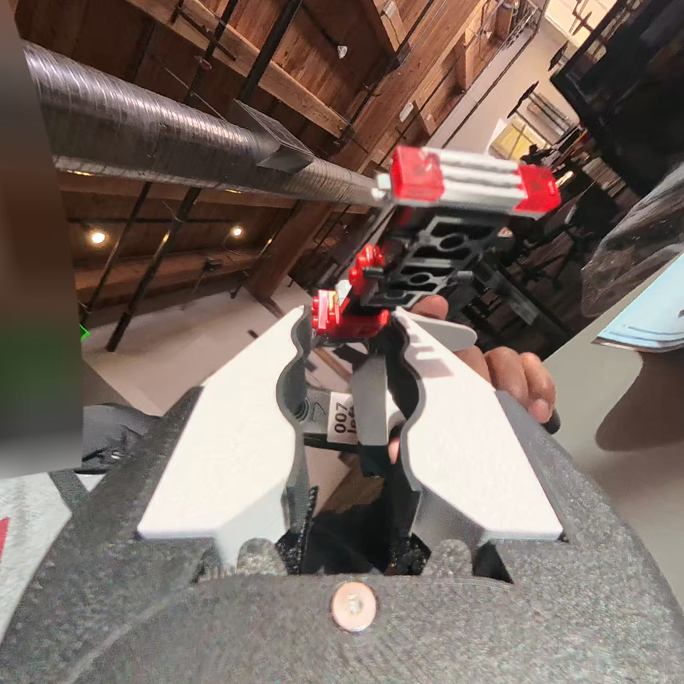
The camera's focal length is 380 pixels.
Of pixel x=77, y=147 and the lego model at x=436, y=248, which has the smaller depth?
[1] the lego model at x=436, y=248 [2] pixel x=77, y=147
1
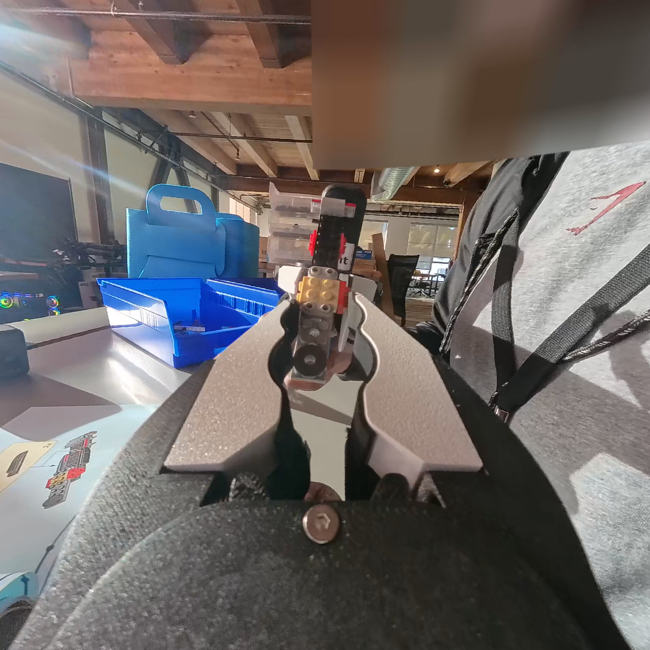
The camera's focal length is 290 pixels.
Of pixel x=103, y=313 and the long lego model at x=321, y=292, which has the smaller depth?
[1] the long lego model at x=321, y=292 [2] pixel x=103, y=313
1
